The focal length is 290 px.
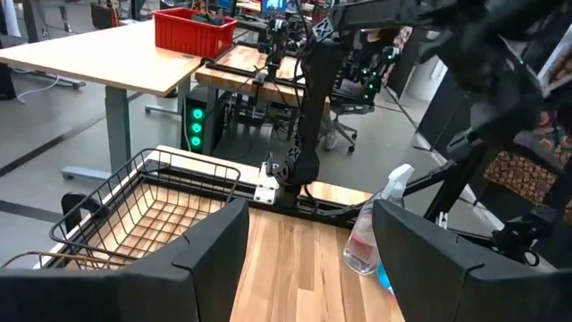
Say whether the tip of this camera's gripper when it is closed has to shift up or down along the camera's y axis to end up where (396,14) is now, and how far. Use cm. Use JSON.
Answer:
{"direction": "up", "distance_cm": 23.2}

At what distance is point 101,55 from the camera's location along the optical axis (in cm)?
149.2

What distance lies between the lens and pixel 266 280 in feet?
1.822

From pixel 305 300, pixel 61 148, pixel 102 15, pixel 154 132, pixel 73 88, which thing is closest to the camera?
pixel 305 300

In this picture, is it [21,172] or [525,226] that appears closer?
[525,226]

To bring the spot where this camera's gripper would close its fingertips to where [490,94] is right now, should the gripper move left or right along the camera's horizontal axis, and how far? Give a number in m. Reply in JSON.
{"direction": "right", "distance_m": 0.223}

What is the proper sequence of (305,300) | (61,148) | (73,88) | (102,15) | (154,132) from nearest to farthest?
(305,300), (61,148), (154,132), (73,88), (102,15)

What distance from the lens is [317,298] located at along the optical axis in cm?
54.5

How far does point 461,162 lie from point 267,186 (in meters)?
0.459

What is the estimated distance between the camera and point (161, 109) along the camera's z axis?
2.989 metres

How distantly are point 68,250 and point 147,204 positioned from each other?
0.173m

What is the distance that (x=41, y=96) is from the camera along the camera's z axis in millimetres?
2752

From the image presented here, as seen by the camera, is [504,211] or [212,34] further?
[504,211]

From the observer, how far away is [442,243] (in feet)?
0.234

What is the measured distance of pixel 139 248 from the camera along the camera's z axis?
1.802 feet

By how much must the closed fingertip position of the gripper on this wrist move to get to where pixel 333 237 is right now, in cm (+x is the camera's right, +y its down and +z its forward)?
(9.9, 15.8, 58.4)

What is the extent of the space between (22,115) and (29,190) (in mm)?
1086

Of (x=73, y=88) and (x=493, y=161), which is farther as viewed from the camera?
(x=73, y=88)

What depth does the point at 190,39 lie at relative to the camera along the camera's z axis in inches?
71.74

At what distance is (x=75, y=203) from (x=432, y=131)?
12.078ft

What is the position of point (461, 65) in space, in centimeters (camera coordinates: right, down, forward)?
(20.7, -11.7, 34.3)

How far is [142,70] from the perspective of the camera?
1444mm

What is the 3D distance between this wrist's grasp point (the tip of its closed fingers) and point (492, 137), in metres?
0.345

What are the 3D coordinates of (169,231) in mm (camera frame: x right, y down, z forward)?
(-248, 141, 602)

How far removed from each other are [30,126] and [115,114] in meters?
1.313

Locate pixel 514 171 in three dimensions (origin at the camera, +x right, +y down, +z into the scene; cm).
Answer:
(183.3, 6.4, 231.9)

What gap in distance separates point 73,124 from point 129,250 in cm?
252.4
